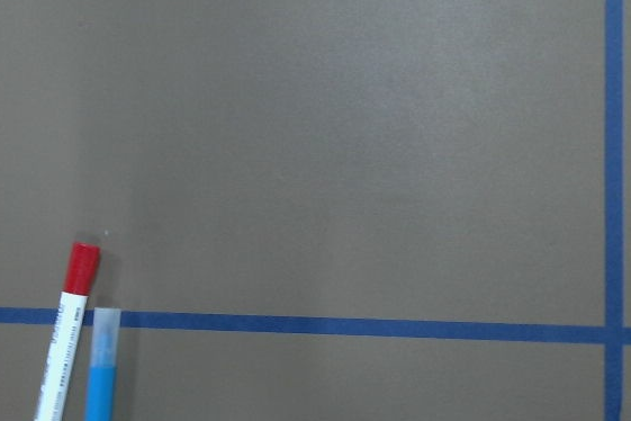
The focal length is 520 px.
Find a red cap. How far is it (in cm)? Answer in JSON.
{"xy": [86, 254], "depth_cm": 31.3}
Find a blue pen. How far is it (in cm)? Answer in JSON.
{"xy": [102, 363], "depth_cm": 30.9}
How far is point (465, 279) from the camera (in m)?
0.303
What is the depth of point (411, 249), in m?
0.307
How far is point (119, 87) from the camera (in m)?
0.328
